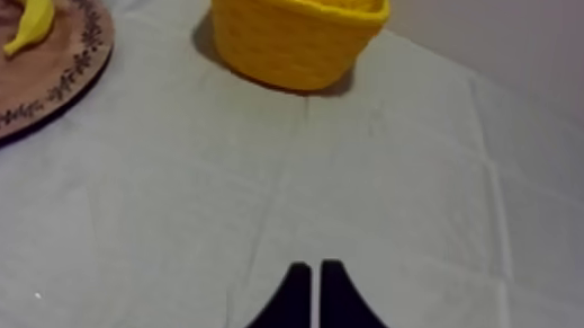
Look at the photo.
pixel [521, 297] vs pixel [37, 269] nearer camera:
Pixel [37, 269]
pixel [140, 167] vs pixel [145, 3] nearer camera:
Pixel [140, 167]
pixel [306, 32] vs pixel [38, 272] nearer camera:
Pixel [38, 272]
